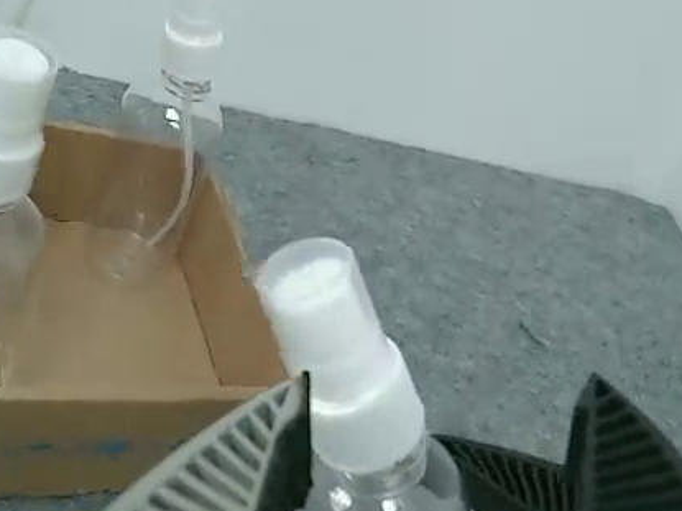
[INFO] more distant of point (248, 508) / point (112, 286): point (112, 286)
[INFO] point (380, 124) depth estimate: 57 cm
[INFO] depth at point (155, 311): 35 cm
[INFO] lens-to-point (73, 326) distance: 33 cm
